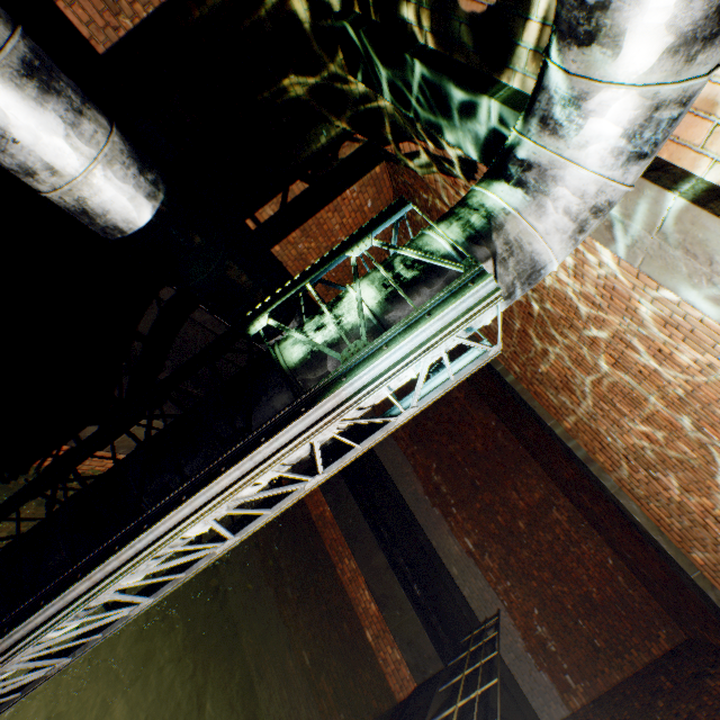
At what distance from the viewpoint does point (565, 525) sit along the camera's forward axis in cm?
942

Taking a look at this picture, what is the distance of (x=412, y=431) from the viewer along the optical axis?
38.4ft

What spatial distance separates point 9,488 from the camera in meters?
4.19

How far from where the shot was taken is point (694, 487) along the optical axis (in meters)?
4.10

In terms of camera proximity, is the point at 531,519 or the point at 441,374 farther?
the point at 531,519

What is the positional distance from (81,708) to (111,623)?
678 cm

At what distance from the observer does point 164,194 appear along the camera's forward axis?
2461 millimetres

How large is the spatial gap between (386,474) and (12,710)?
867 centimetres

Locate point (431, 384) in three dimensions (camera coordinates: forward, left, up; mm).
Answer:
(2238, -444, -150)

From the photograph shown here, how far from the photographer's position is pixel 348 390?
1.59 m

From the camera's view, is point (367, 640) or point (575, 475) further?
point (575, 475)

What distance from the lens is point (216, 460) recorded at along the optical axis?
163 cm

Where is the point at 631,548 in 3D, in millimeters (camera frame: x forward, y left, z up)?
(8078, -6096, -4228)

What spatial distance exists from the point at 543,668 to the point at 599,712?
1218mm

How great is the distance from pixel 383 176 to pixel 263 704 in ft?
38.1

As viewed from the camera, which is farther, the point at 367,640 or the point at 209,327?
the point at 367,640

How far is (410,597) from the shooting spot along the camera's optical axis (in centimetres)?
815

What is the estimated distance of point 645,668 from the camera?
7.84 meters

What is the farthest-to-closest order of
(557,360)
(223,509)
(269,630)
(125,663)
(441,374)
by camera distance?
(269,630)
(125,663)
(557,360)
(441,374)
(223,509)

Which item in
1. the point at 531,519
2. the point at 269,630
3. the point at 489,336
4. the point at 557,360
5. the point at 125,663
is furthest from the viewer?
the point at 531,519

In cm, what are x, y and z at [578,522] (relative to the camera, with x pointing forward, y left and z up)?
(935, -568, -422)

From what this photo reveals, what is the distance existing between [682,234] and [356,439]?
2.02 metres

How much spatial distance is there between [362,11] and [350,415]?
3621 millimetres
